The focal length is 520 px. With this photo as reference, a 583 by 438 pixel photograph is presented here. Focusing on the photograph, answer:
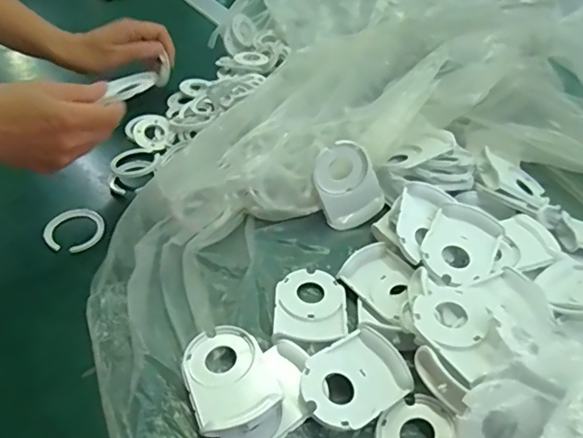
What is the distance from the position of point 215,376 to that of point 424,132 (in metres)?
0.325

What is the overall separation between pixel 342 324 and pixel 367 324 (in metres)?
0.022

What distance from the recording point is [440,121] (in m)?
0.548

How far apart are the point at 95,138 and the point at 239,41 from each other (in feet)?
1.055

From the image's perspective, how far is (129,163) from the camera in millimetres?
556

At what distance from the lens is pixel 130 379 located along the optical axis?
1.236ft

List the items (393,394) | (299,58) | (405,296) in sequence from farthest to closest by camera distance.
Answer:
(299,58) → (405,296) → (393,394)

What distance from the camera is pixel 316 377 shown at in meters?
0.366

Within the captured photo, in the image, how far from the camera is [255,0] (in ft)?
2.357

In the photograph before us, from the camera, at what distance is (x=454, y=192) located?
514 mm

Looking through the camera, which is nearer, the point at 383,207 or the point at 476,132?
the point at 383,207

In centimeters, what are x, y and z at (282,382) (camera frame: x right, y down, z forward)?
(-0.6, 11.5, 36.7)

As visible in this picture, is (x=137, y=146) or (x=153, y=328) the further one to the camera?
(x=137, y=146)

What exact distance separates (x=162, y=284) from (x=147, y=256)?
0.088ft

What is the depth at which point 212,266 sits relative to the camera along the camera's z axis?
45.3 cm

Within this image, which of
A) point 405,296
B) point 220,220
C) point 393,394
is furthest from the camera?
point 220,220

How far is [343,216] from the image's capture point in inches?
19.76

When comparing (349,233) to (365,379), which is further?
(349,233)

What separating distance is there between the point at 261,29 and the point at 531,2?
36.2 cm

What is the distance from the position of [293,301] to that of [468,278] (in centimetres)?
14.2

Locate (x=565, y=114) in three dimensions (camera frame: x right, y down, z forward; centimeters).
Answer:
(27.8, -10.6, 53.2)

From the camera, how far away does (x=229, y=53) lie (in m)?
0.711

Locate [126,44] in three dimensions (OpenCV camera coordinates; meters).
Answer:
(-0.189, -0.200, 0.602)
